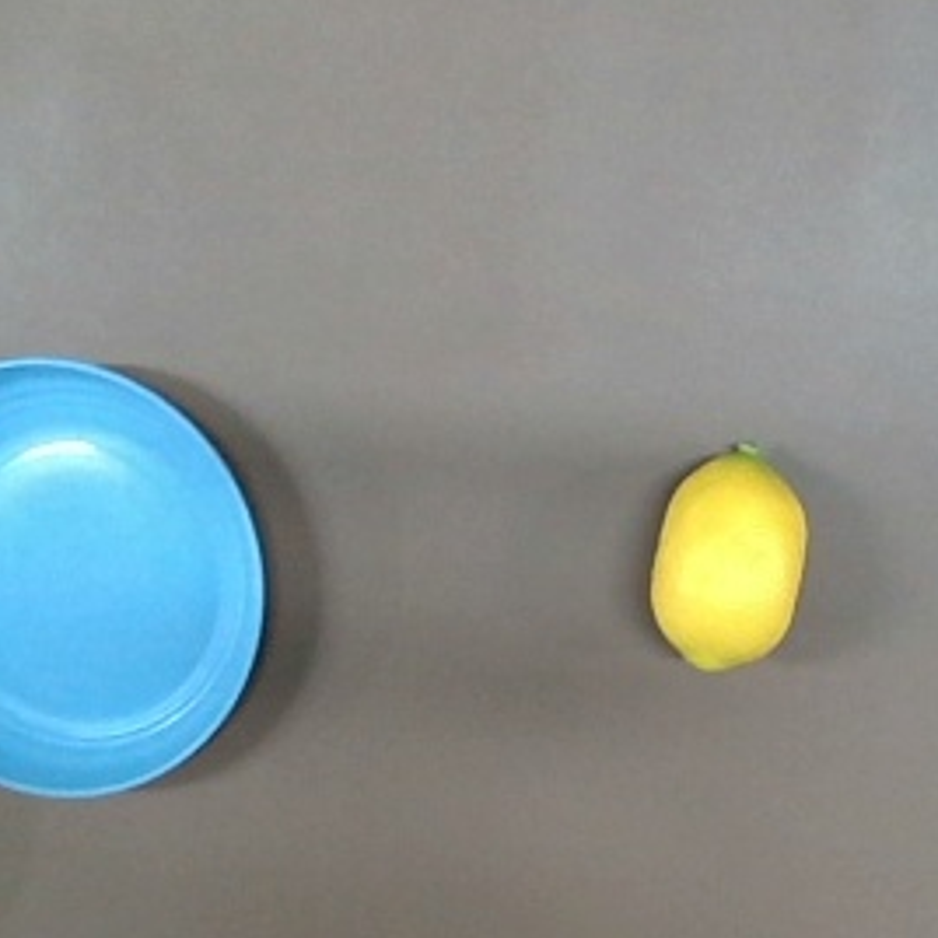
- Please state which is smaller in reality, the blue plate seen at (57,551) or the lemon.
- the lemon
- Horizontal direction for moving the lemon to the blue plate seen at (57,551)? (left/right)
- left
